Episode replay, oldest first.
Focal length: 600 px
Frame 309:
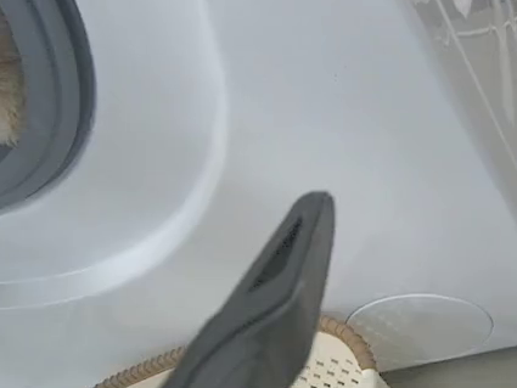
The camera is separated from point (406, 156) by 0.305 meters.
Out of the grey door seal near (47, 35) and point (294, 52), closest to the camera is point (294, 52).
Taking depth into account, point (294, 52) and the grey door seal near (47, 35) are 0.123 meters apart.
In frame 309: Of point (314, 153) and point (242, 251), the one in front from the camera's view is point (314, 153).
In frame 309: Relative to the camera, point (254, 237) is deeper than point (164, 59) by 0.070 meters.
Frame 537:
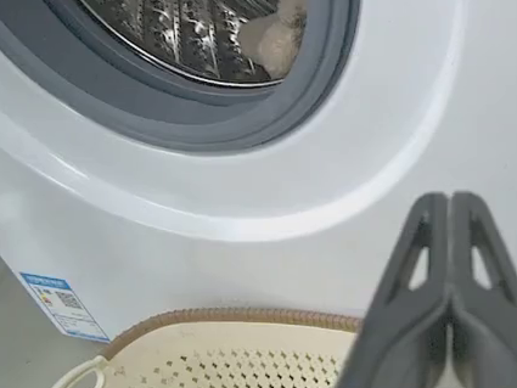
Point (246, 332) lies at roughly 0.587 meters from the camera.
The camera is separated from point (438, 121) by 0.359 meters.
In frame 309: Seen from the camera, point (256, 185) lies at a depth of 0.343 meters.
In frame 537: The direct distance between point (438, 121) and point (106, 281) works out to 0.440 meters.
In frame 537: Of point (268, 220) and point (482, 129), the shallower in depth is point (482, 129).
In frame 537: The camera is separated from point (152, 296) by 0.663 meters.
